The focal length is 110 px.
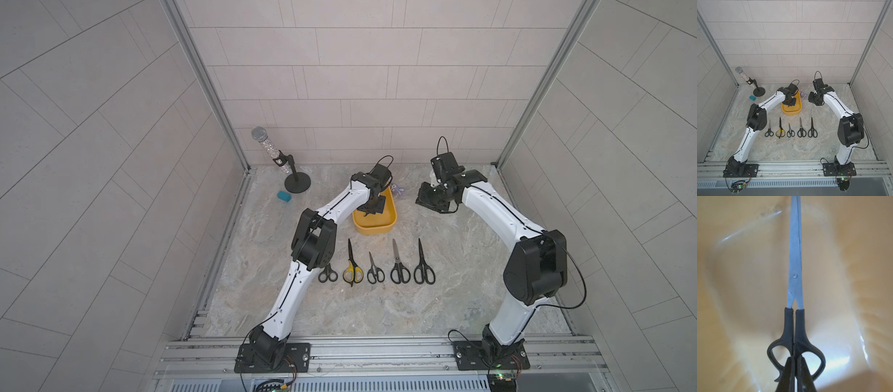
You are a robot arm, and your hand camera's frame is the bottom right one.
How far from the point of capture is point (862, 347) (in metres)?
0.113

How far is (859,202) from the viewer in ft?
0.299

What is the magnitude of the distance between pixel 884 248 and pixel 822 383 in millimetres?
135

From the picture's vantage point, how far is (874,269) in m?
0.096

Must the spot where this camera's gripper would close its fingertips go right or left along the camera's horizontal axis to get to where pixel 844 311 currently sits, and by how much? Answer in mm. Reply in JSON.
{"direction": "right", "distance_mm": 48}

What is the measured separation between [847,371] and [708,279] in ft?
0.564

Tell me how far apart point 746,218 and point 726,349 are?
0.125 meters

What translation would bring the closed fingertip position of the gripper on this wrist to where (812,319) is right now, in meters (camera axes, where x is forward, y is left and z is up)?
(0.018, -0.015, 0.029)

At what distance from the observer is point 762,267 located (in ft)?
0.361

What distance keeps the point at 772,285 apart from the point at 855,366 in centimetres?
12.0

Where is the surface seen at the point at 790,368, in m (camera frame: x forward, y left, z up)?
(0.074, 0.003, -0.048)

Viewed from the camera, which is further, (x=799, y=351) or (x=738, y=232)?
(x=738, y=232)

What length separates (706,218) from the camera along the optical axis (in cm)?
10.0

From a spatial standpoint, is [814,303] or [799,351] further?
[814,303]

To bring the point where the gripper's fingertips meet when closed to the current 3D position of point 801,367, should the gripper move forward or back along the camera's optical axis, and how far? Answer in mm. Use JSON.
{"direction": "back", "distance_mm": 20}

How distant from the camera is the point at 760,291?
4.42 inches

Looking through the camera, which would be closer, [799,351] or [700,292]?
[799,351]

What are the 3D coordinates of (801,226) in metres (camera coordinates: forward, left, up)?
(0.102, -0.006, 0.057)

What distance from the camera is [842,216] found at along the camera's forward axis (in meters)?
0.099

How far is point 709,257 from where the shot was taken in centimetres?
11.1

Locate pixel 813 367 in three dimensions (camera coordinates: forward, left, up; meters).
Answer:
(0.120, -0.021, -0.078)

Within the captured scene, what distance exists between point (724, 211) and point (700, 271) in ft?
0.192

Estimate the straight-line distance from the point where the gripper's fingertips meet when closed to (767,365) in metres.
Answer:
0.048

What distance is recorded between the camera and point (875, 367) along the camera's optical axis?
0.114 metres

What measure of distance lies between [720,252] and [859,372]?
18.6 centimetres
